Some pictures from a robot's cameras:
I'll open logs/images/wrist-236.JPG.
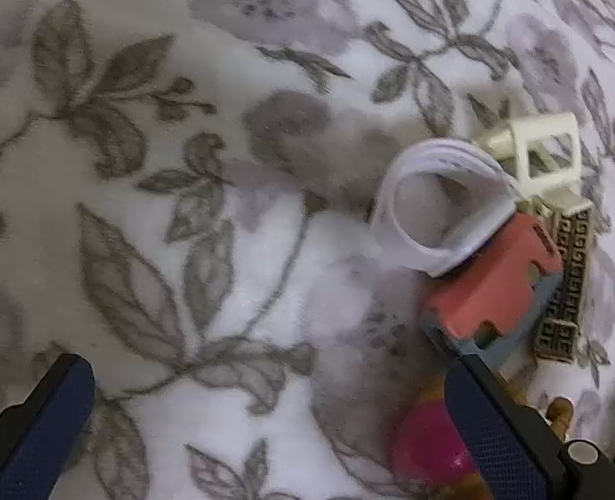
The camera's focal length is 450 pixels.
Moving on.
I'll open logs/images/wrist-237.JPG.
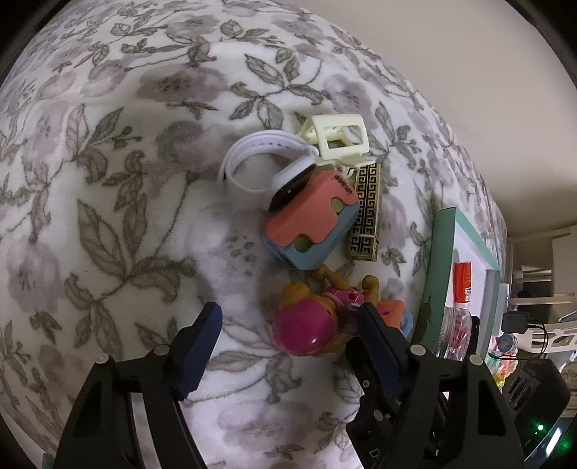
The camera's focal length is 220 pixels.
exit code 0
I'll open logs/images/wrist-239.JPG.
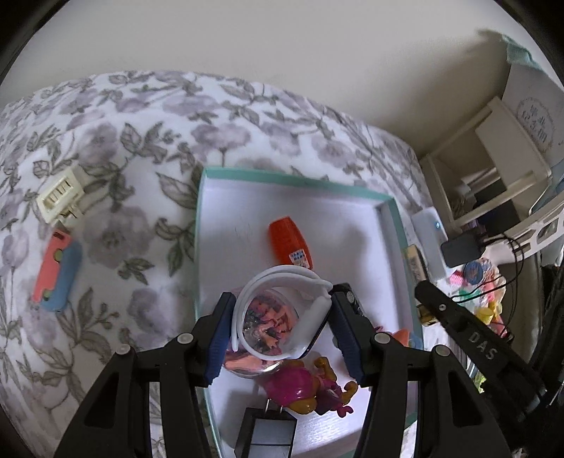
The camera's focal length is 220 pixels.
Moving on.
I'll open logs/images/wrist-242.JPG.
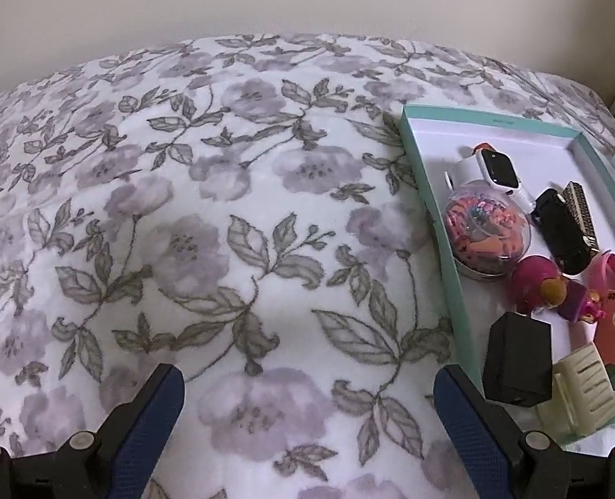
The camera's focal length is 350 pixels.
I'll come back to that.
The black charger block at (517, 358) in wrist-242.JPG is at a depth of 17.3 cm.
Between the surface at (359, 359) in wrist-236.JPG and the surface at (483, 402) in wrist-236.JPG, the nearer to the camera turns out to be the surface at (483, 402) in wrist-236.JPG.
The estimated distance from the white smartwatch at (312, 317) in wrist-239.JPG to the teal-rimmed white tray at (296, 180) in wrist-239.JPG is 14.2 cm.
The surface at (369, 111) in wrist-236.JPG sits 18.2 cm from the camera.
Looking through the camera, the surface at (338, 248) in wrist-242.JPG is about 25.2 cm away.
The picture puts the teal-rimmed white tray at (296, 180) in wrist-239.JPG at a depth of 20.8 cm.
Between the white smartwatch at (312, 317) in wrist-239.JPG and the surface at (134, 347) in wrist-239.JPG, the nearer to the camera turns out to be the white smartwatch at (312, 317) in wrist-239.JPG.
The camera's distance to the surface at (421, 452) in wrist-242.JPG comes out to 17.5 cm.
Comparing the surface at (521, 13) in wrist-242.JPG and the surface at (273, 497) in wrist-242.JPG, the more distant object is the surface at (521, 13) in wrist-242.JPG.
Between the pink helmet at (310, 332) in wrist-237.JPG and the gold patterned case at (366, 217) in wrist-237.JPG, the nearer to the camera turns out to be the pink helmet.
